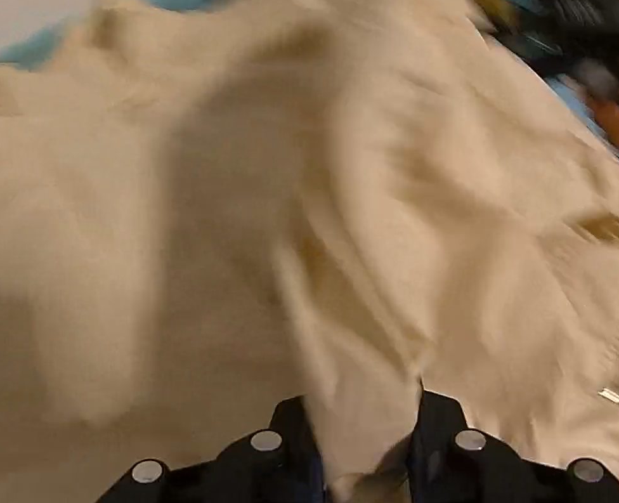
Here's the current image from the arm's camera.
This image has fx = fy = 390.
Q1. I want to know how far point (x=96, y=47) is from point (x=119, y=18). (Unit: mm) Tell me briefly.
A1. Somewhere around 28 mm.

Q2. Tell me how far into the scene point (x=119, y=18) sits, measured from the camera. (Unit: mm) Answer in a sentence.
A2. It's roughly 221 mm from the lens.

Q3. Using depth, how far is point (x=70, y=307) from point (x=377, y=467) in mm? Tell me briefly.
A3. Roughly 128 mm.

